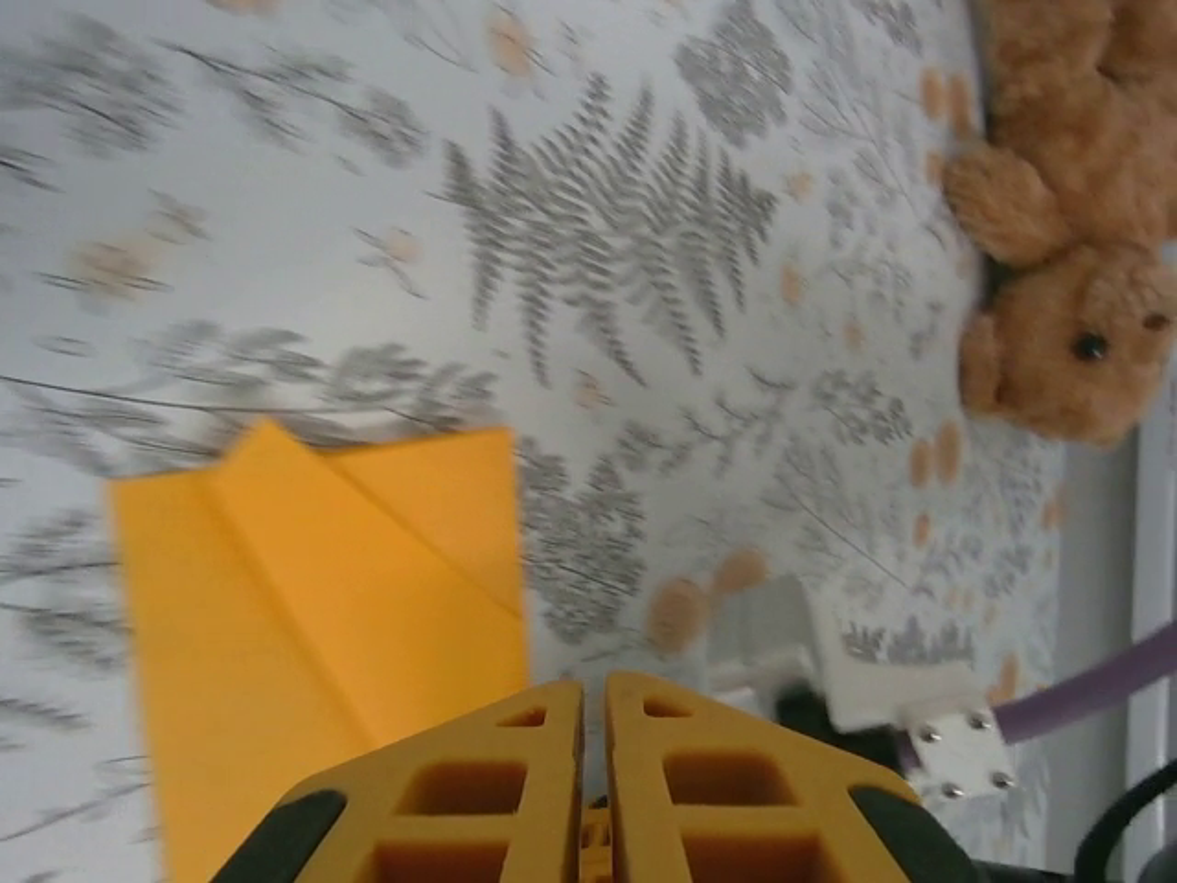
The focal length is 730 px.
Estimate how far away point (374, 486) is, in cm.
17.8
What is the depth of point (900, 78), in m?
0.367
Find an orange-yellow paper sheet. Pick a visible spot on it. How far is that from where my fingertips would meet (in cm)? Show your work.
Where the fingertips would meet: at (595, 711), depth ≈ 9.3 cm
Orange-yellow paper sheet: at (328, 602), depth ≈ 17.2 cm
Ahead = object depth − fingertip depth = 17.2 − 9.3 = 7.9 cm
Right of the fingertips ≈ -6.2 cm
Down from the fingertips ≈ 0.3 cm
Total distance = √(ahead² + right² + down²) = √(7.9² + (-6.2)² + 0.3²) = 10.0 cm
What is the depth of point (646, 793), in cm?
6.3
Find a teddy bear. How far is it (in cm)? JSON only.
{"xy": [1063, 197], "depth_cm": 41.3}
